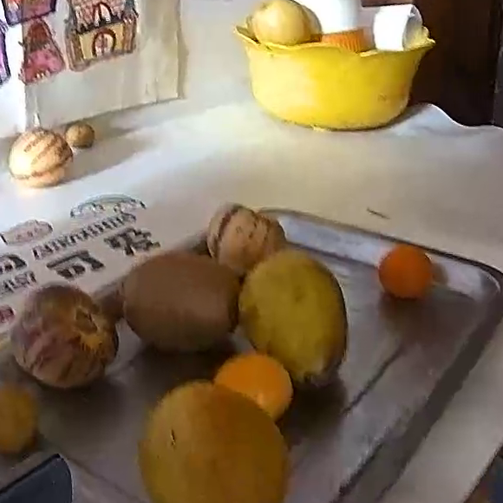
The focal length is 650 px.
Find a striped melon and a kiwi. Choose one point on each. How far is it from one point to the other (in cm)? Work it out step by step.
Striped melon: pixel (65, 335), depth ~ 28.0 cm
Kiwi: pixel (180, 302), depth ~ 31.3 cm
Gap in the image plane ~ 5.0 cm
Depth gap = 31.3 - 28.0 = 3.3 cm
Distance = sqrt(gap in the image plane**2 + depth gap**2) = sqrt(5.0**2 + 3.3**2) = 6.0 cm
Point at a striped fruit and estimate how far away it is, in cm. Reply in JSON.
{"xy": [39, 156], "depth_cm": 49.1}
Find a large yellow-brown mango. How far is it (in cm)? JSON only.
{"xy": [213, 471], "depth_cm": 20.4}
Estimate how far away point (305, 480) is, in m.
0.26
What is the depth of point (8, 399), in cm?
26.2
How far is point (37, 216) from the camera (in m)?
0.47
